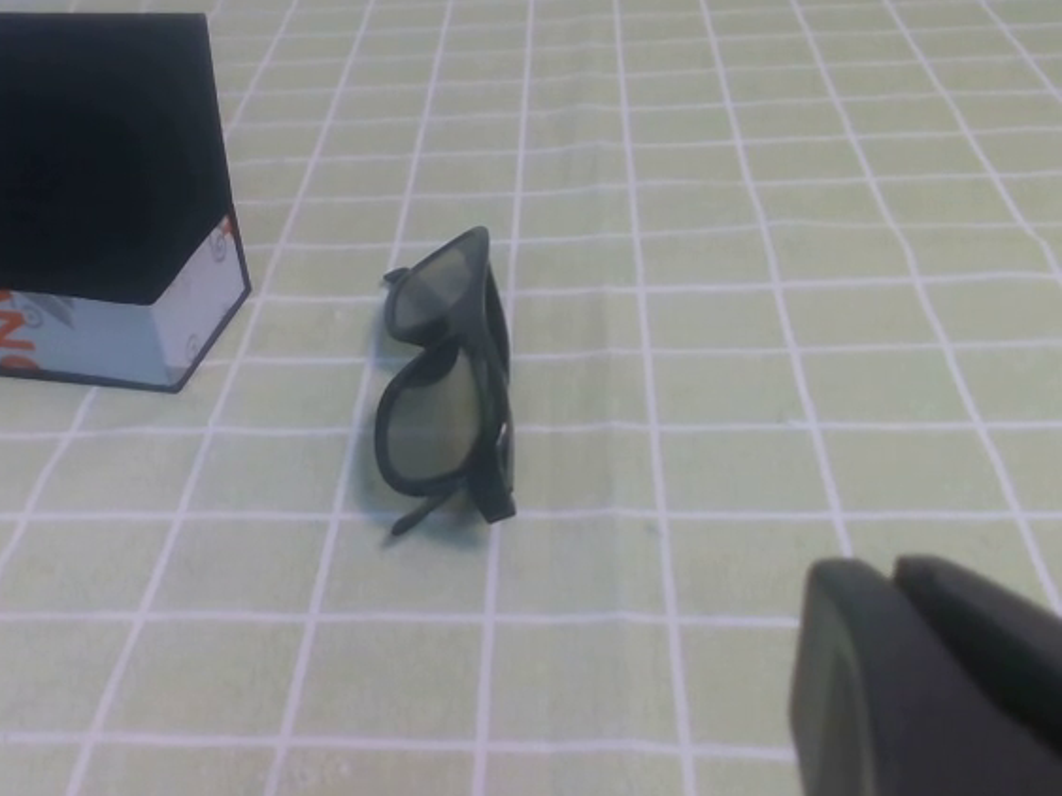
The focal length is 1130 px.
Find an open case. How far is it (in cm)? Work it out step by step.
Pixel: (44, 200)
Edge pixels: (52, 16), (52, 378)
Size in the image = 378 − 16 = 362 px
True size ≈ 12.2 cm
Distance = focal length × true size ÷ size in the image = 1130 × 12.2 ÷ 362 = 38.1 cm
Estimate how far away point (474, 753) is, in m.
0.274
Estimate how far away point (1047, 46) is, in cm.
58.5
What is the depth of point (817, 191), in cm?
47.6
